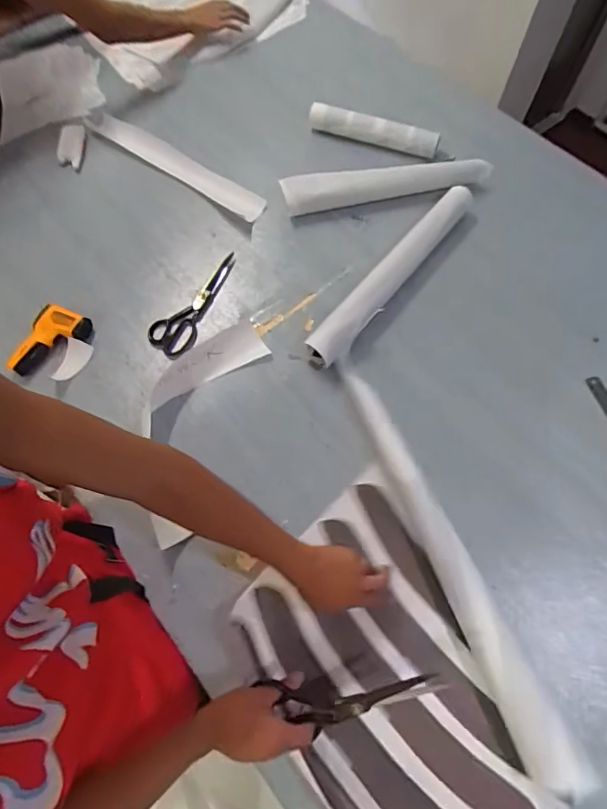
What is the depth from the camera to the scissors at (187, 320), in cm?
90.5
